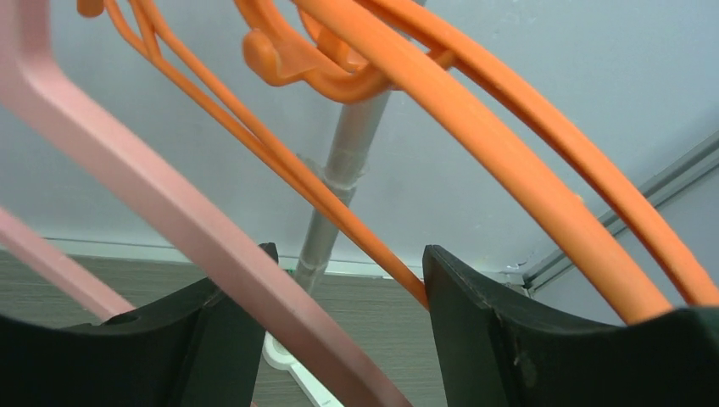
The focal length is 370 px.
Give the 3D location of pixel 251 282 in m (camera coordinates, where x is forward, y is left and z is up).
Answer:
(0.081, 0.023, -0.017)

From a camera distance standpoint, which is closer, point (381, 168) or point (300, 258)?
point (300, 258)

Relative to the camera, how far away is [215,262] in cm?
8.0

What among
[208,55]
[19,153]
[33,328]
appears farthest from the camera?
[19,153]

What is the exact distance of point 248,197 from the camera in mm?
474

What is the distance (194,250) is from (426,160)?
0.38 metres

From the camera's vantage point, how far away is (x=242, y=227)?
521 millimetres

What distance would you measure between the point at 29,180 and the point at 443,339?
1.669ft

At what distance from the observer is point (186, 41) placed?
313 millimetres

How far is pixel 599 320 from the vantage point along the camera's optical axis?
57.6 cm

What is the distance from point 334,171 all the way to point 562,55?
277mm

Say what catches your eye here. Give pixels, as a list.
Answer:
- pink hanger [169, 213]
- orange hangers [474, 110]

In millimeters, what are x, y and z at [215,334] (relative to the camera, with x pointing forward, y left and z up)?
(85, 33, -30)

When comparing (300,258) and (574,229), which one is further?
(300,258)

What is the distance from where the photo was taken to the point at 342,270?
23.19 inches

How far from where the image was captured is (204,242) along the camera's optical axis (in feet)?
0.25

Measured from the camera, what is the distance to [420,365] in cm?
52.8

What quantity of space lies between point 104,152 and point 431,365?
0.54m
